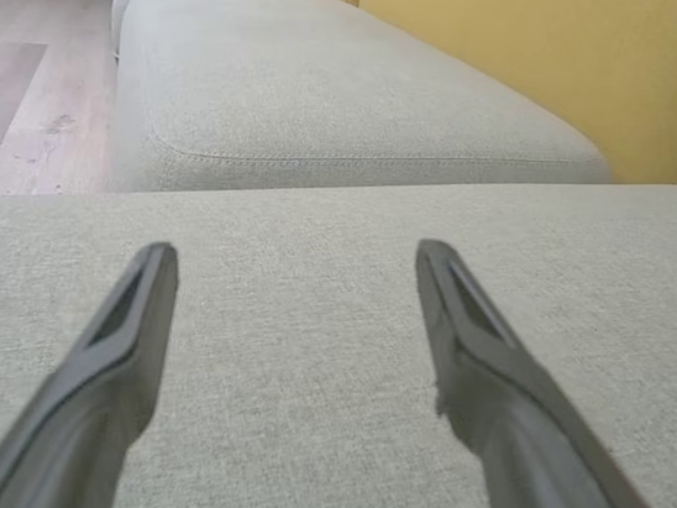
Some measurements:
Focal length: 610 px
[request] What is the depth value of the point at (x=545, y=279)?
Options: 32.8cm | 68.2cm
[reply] 32.8cm
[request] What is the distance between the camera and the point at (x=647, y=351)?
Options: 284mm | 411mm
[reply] 284mm
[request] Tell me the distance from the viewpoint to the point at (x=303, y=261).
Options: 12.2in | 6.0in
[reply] 12.2in
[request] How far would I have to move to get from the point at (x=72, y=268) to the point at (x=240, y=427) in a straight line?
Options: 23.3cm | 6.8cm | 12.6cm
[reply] 12.6cm
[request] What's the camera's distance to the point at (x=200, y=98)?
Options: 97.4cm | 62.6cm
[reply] 62.6cm
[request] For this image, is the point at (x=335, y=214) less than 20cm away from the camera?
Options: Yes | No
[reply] No
